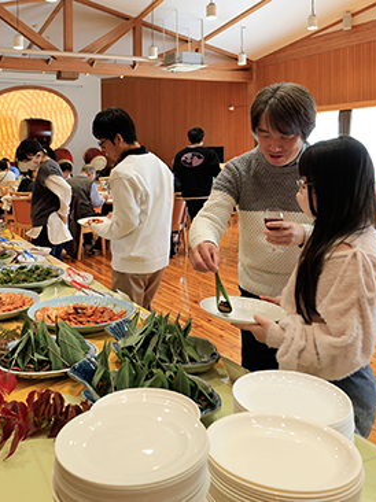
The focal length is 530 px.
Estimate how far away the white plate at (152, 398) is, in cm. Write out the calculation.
Opposite edges: (92, 405), (200, 414)
Real size: about 18.0 cm
Apparent size = sqrt((200 - 92)^2 + (414 - 405)^2) = 108 px
Depth = focal length * real size / apparent size = 530 * 18.0 / 108 = 88.3 cm
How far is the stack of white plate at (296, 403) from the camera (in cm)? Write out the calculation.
Opposite edges: (232, 386), (354, 419)
Real size: about 23.5 cm
Apparent size = sqrt((354 - 232)^2 + (419 - 386)^2) = 126 px
Depth = focal length * real size / apparent size = 530 * 23.5 / 126 = 98.8 cm
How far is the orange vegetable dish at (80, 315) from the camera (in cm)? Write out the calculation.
Opposite edges: (34, 314), (125, 314)
Real size: about 28.9 cm
Apparent size = 125 - 34 = 91 px
Depth = focal length * real size / apparent size = 530 * 28.9 / 91 = 168.3 cm
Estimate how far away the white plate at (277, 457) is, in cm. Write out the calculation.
Opposite edges: (208, 459), (362, 459)
Real size: about 22.0 cm
Apparent size = 362 - 208 = 154 px
Depth = focal length * real size / apparent size = 530 * 22.0 / 154 = 75.7 cm
